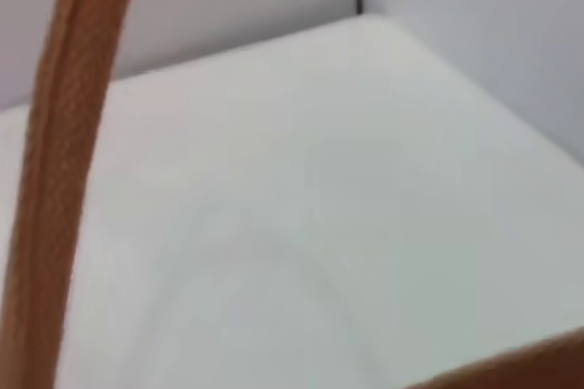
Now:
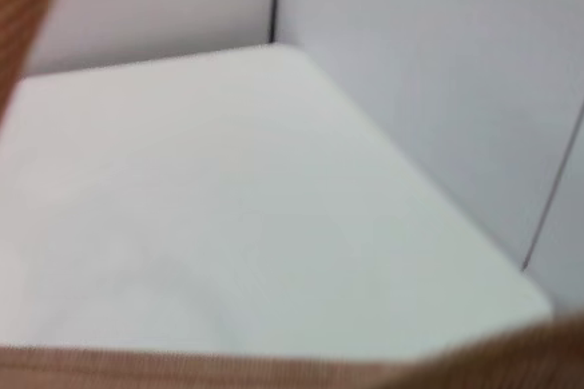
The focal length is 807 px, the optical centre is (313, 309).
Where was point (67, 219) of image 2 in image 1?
[186, 208]
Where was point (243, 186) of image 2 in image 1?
[345, 157]
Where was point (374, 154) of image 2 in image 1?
[471, 110]
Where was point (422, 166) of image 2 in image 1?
[521, 115]
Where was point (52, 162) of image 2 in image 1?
[167, 157]
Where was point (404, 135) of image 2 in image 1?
[499, 87]
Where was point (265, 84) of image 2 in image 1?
[356, 56]
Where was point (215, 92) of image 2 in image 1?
[310, 71]
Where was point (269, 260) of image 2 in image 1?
[376, 225]
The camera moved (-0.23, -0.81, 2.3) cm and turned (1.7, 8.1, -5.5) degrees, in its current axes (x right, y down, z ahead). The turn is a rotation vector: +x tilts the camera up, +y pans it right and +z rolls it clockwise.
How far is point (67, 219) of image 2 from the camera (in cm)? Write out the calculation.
Match in image 1: (186, 208)
Lens distortion: small
Corrected for the turn = (186, 208) rotated by (-1.7, -8.1, 5.5) degrees = (76, 212)
Disparity in x = 76 - 67 = 9 px, too small to triangulate
Depth ~ 55.0 cm
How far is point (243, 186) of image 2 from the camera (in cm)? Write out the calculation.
Match in image 1: (345, 157)
Lens distortion: small
Corrected for the turn = (345, 157) rotated by (-1.7, -8.1, 5.5) degrees = (244, 180)
Disparity in y = 180 - 186 = -6 px, too small to triangulate
Depth ~ 60.1 cm
